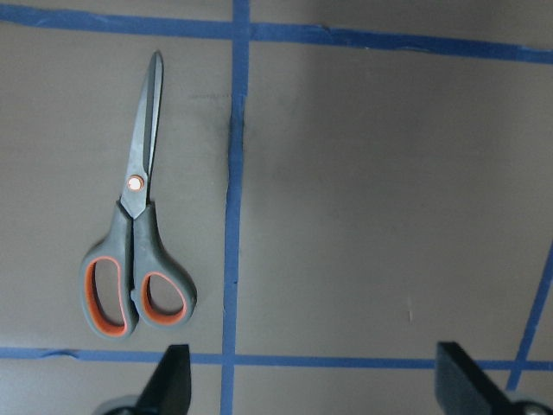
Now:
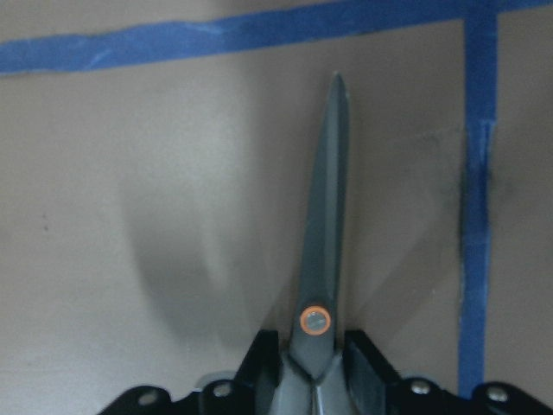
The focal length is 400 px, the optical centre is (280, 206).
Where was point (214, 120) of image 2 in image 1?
[100, 66]
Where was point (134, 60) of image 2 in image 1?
[60, 26]
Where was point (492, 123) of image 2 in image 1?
[245, 96]
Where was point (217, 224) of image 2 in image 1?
[96, 123]
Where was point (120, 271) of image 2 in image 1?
[38, 140]
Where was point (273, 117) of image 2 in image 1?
[131, 70]
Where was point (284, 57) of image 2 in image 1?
[139, 41]
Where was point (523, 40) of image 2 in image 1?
[261, 56]
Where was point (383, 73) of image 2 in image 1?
[190, 59]
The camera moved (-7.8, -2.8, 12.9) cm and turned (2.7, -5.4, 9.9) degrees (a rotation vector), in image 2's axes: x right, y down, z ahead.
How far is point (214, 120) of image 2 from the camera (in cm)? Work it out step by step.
In image 1: (100, 66)
Lens distortion: small
Without the rotation = (100, 66) rotated by (-2.7, 5.4, -9.9) degrees = (127, 120)
Disparity in x = 127 - 214 = -87 px
Pixels from centre = 127 - 280 = -153 px
Depth = (focal length * move right - pixels from centre * move ahead) / disparity = (400 * (-7.8) - (-153) * 12.9) / (-87) = (-3120 - (-1973.7)) / (-87) = -1146.3 / (-87) = 13.2 cm
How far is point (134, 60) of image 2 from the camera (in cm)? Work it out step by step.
In image 1: (60, 26)
Lens distortion: small
Without the rotation = (60, 26) rotated by (-2.7, 5.4, -9.9) degrees = (86, 90)
Disparity in x = 86 - 134 = -48 px
Pixels from centre = 86 - 280 = -194 px
Depth = (focal length * move right - pixels from centre * move ahead) / disparity = (400 * (-7.8) - (-194) * 12.9) / (-48) = (-3120 - (-2502.6)) / (-48) = -617.4 / (-48) = 12.9 cm
